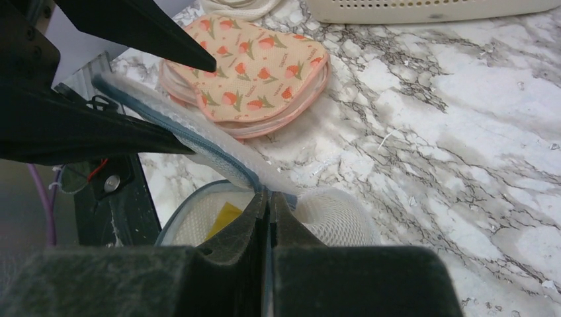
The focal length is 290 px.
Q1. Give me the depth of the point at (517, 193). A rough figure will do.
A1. The depth of the point at (517, 193) is 27 centimetres.

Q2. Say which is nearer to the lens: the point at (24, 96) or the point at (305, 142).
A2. From the camera's viewpoint, the closer of the point at (24, 96) and the point at (305, 142) is the point at (24, 96).

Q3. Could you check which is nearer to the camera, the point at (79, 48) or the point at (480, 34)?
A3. For the point at (79, 48) versus the point at (480, 34), closer to the camera is the point at (480, 34).

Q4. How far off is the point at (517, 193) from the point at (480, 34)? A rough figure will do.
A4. The point at (480, 34) and the point at (517, 193) sit about 21 centimetres from each other.

